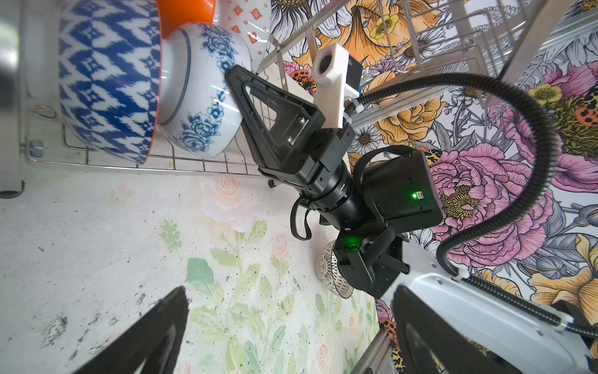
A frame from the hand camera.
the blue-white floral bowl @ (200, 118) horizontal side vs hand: left
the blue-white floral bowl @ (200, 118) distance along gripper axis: 10.8 cm
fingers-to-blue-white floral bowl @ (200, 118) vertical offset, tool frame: up 5.4 cm
